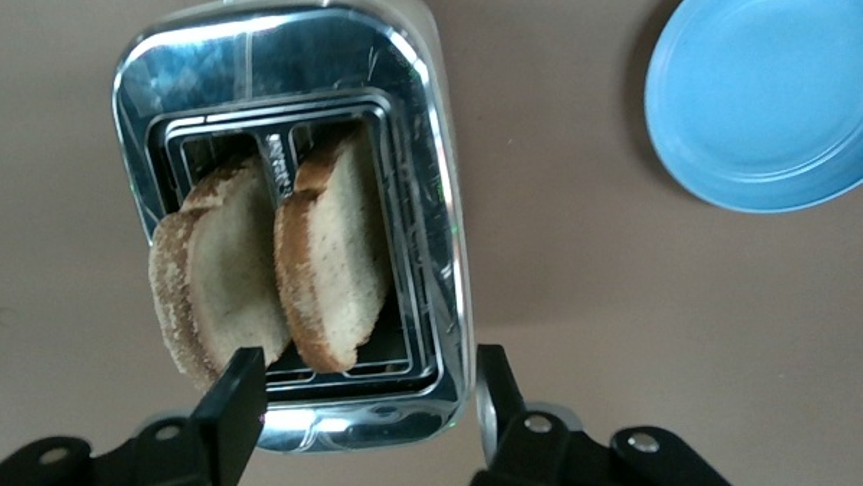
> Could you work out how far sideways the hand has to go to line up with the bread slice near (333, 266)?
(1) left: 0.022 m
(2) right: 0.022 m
(1)
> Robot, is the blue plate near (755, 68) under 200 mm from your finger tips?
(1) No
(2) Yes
(1)
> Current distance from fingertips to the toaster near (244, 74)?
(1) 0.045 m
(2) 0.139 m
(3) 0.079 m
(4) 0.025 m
(2)
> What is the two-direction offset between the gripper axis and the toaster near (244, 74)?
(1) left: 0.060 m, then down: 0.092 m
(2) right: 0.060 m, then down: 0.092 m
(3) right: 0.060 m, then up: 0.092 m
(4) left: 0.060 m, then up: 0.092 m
(4)
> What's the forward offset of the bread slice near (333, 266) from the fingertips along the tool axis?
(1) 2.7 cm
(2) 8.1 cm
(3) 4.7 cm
(2)
